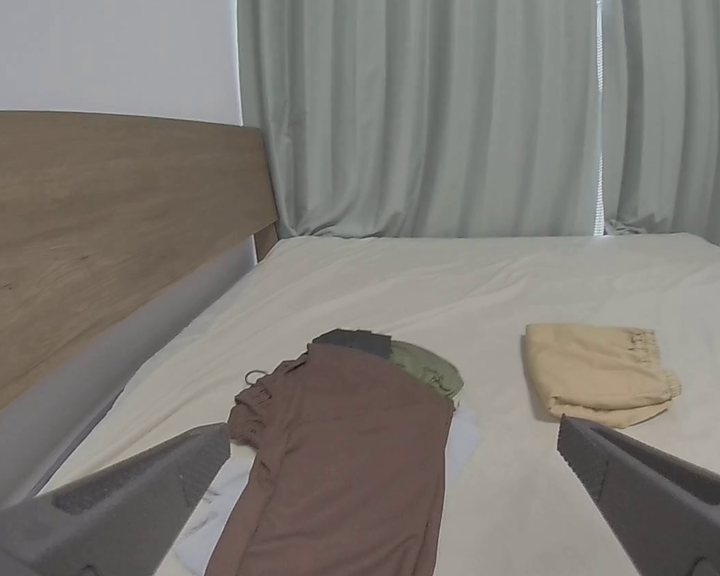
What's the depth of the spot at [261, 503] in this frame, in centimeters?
~33.3cm
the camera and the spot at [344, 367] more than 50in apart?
No
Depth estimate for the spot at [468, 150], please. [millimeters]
~1339mm
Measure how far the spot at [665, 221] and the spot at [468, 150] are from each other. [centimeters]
~104.9cm
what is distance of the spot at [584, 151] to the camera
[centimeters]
~124.1cm
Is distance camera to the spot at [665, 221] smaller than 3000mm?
Yes
